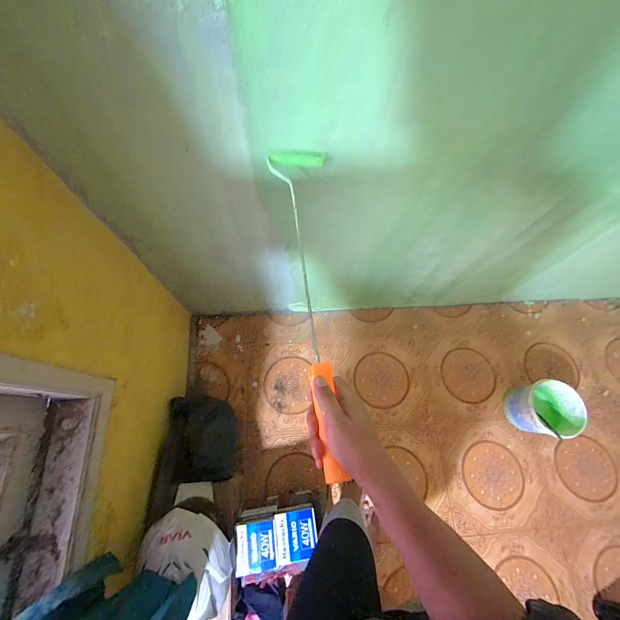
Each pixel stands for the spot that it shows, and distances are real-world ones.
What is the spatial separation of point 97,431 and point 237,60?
2.687 ft

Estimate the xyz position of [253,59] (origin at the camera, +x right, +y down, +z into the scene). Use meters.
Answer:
(-0.084, -0.374, 0.439)

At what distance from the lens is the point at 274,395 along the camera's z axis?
128.3cm

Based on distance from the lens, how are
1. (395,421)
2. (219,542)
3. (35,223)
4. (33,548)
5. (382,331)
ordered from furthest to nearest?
(382,331)
(395,421)
(219,542)
(33,548)
(35,223)

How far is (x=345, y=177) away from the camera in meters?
0.657

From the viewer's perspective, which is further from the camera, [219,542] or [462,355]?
[462,355]

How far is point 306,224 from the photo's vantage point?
808 millimetres

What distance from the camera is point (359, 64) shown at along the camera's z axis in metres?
0.449

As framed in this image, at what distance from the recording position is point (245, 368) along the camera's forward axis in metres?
1.325

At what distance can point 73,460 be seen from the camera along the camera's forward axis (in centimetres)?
66.7

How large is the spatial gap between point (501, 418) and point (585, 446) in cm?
34.6

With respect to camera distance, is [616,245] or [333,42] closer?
[333,42]

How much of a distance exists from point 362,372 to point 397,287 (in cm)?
41.7

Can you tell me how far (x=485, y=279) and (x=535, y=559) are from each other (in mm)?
1073

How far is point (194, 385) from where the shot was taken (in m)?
1.262

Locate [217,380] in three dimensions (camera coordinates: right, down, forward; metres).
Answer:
(-0.405, 0.311, 1.291)

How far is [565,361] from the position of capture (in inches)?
52.06

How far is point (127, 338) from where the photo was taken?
84.6 centimetres

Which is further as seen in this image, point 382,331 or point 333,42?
point 382,331

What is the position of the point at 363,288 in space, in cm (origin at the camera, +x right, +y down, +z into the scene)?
(22.3, -8.8, 121.7)

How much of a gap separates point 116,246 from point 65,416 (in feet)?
1.396

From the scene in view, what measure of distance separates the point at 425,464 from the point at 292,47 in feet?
4.535

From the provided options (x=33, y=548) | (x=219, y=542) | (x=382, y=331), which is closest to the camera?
(x=33, y=548)
